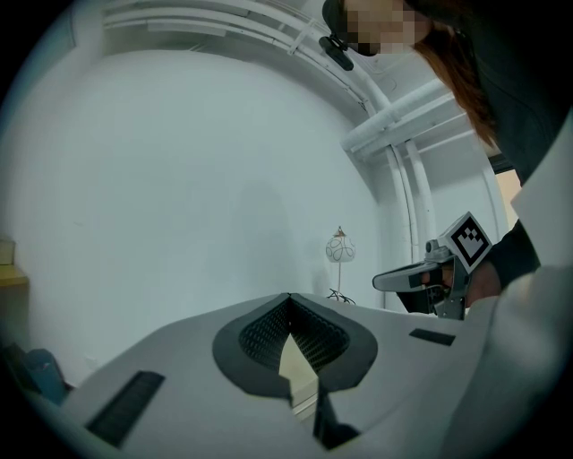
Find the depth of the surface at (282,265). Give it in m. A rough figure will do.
0.65 m.
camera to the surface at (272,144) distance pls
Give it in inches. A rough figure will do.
28 in.
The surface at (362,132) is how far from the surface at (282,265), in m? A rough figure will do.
1.22 m.
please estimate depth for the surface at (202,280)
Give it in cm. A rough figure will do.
47 cm.
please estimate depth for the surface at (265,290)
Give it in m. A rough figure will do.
0.59 m.
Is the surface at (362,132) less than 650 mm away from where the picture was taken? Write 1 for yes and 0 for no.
0
